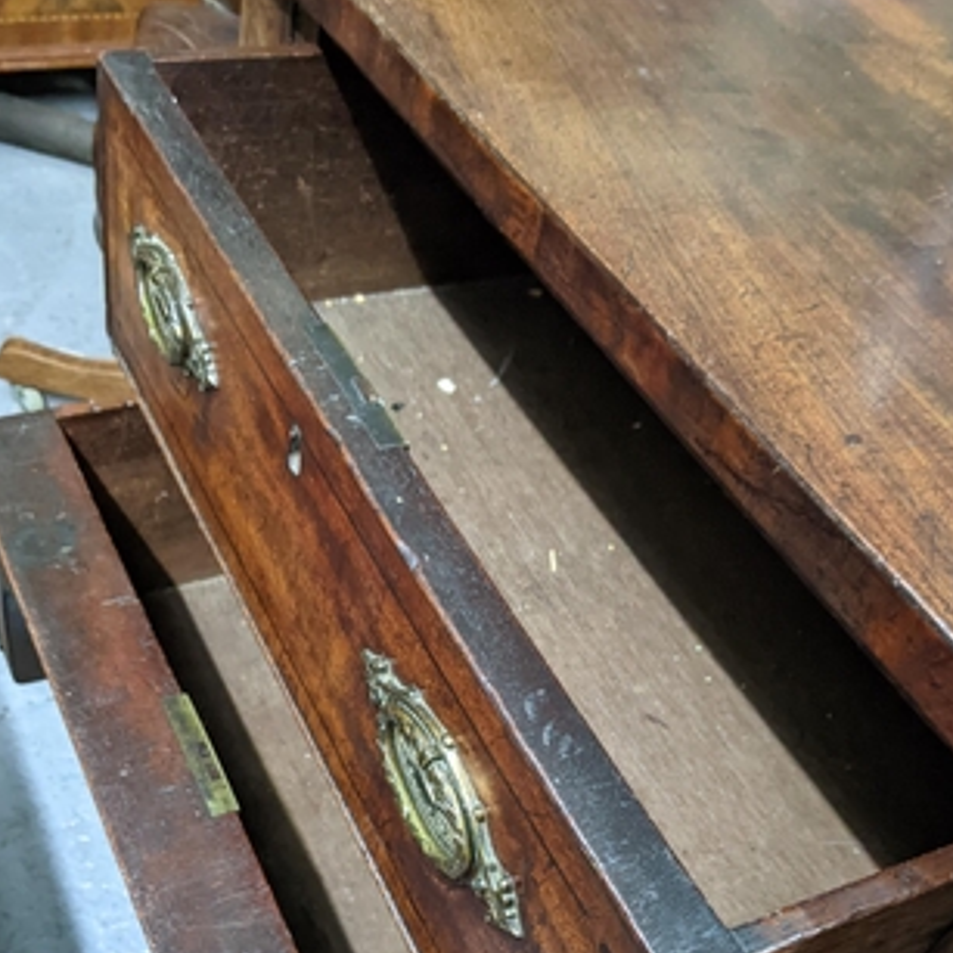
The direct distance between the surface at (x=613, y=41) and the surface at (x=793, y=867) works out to 28.4 centimeters.
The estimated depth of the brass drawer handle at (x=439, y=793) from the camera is 55.2 centimeters.
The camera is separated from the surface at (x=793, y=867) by 64.6 centimeters.
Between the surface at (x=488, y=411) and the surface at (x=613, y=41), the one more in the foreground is the surface at (x=613, y=41).
